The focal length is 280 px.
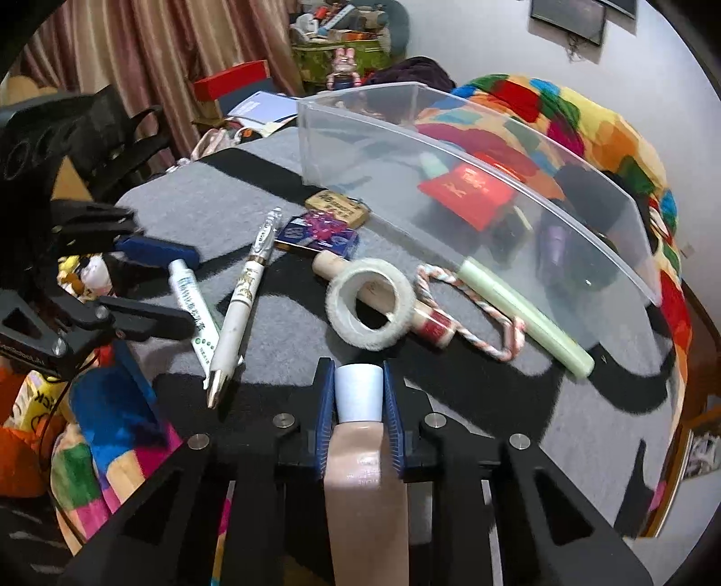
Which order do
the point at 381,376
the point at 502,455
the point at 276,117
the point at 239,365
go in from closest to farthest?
the point at 502,455
the point at 381,376
the point at 239,365
the point at 276,117

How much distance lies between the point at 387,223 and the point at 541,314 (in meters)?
0.12

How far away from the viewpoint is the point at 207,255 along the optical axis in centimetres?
17.0

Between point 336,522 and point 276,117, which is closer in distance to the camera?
point 336,522

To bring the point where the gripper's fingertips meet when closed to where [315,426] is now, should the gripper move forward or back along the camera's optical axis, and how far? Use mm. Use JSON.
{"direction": "back", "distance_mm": 55}

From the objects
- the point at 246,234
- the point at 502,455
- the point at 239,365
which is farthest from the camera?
the point at 246,234

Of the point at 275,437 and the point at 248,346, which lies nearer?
the point at 275,437

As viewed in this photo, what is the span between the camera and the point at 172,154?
1305 millimetres

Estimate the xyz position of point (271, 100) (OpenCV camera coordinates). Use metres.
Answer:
(-0.280, -0.666, 0.729)

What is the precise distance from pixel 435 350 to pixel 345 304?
5.3 centimetres

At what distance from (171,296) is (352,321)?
118 millimetres

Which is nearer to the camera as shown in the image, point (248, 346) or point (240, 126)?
point (248, 346)

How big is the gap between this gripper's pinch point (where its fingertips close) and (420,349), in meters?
0.04

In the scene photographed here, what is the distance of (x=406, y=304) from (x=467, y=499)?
0.254 feet

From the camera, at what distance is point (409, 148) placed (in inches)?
5.40

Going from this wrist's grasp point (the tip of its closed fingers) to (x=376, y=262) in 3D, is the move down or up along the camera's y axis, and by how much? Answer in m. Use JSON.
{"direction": "up", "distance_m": 0.052}

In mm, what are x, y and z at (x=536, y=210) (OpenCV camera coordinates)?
(87, -43, 108)

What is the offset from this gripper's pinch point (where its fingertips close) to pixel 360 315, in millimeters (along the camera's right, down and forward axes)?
(2, -28, 18)

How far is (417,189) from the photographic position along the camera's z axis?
15.5 centimetres

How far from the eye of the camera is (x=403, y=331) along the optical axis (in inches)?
4.42

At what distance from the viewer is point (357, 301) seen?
0.496ft

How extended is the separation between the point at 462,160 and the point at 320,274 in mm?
98

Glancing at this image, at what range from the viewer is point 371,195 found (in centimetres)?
18.5

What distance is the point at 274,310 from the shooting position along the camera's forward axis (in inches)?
5.79

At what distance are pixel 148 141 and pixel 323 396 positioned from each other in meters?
1.66

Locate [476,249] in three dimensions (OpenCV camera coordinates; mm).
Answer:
(72, -29, 152)

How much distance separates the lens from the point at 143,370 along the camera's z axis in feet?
0.40
